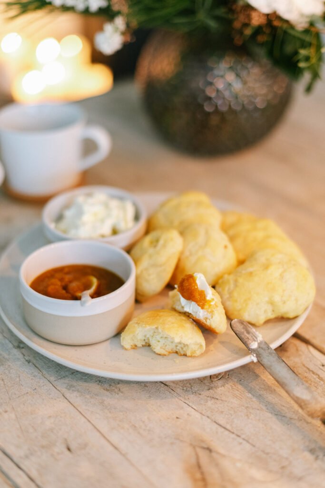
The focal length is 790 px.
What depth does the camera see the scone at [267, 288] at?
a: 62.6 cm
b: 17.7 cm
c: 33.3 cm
a
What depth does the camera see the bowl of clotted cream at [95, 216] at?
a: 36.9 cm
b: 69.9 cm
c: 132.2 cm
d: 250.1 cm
b
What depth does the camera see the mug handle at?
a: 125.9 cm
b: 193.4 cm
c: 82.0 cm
c
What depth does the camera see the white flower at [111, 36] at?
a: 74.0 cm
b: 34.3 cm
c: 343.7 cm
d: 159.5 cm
a
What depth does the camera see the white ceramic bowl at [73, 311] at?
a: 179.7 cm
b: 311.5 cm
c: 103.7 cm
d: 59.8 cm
d
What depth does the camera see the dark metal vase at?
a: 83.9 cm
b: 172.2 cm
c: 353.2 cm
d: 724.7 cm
a
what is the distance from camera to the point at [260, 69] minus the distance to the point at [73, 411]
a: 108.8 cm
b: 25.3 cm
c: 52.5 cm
b
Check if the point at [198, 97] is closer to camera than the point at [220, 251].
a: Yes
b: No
b
